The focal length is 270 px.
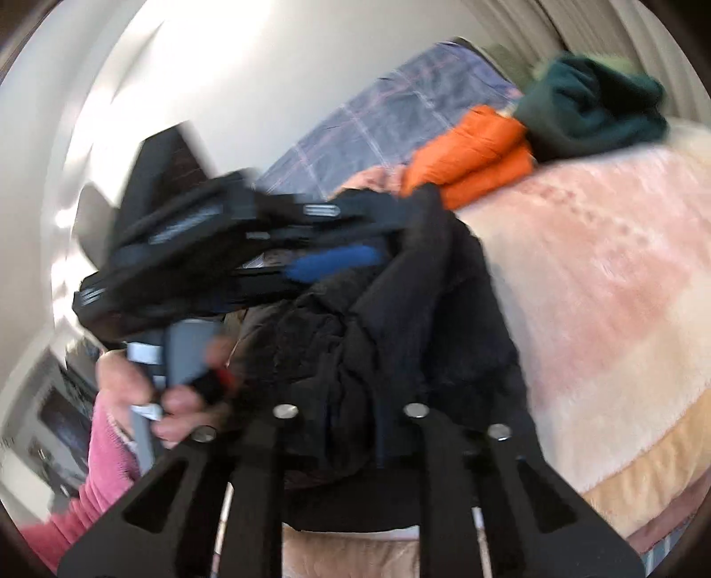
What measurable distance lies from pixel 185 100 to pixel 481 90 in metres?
1.560

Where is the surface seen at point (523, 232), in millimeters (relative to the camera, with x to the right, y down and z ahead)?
(169, -57, 234)

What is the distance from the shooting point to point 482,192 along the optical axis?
33.4 centimetres

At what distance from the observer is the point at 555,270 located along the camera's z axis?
0.179 metres

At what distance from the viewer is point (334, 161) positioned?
3.583 ft

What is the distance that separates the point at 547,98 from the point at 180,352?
428 mm

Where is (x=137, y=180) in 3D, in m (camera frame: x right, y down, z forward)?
(-0.116, -0.058, 0.103)

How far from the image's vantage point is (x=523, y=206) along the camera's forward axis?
26.5 centimetres

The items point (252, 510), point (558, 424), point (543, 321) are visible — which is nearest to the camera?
point (252, 510)

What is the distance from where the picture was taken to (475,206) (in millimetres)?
333

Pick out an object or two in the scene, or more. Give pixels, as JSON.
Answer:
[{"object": "jacket", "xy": [400, 320]}]

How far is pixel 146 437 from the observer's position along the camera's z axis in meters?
0.101

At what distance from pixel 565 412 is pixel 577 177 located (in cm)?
26.9

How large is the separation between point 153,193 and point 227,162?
4.965 feet

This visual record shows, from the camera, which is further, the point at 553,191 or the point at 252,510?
the point at 553,191

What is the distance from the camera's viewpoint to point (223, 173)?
1349 millimetres

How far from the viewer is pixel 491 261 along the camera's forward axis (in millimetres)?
235

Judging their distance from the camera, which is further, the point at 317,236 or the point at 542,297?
the point at 542,297
